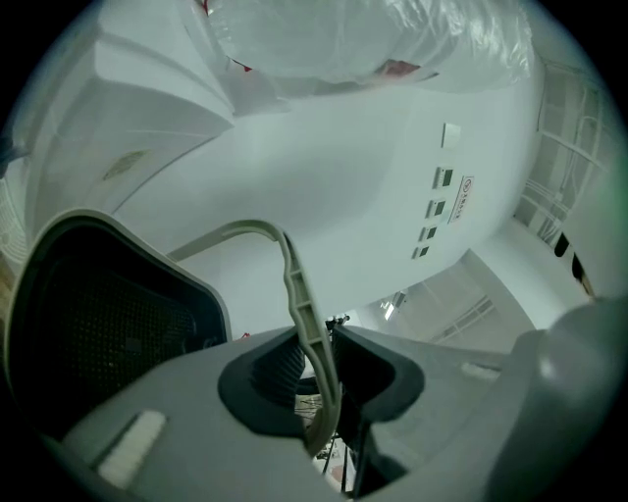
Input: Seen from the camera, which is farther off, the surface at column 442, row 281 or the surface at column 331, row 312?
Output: surface at column 442, row 281
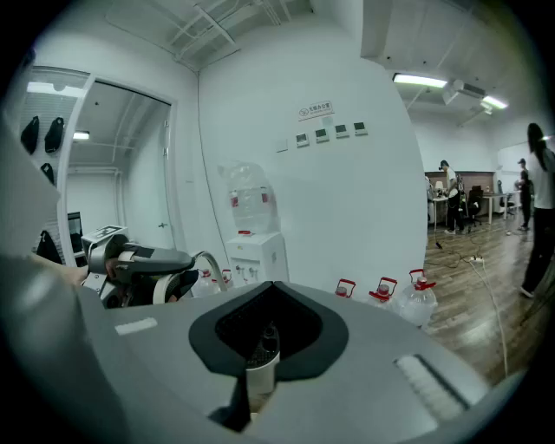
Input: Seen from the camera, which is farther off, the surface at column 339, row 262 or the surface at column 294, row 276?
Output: surface at column 294, row 276
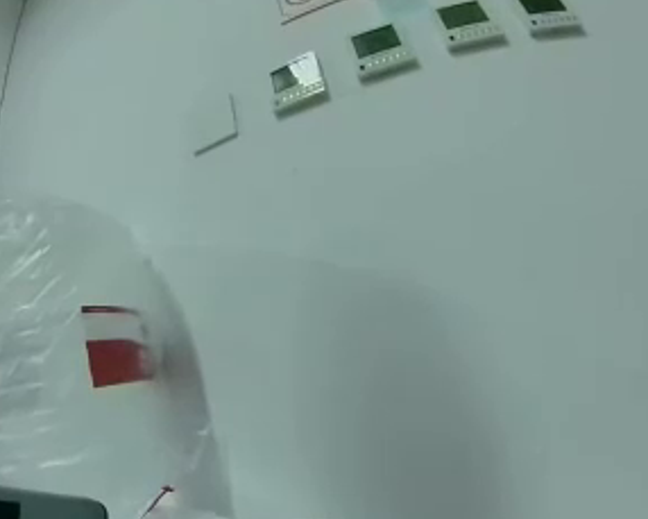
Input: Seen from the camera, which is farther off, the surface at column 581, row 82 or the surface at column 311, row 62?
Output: surface at column 311, row 62
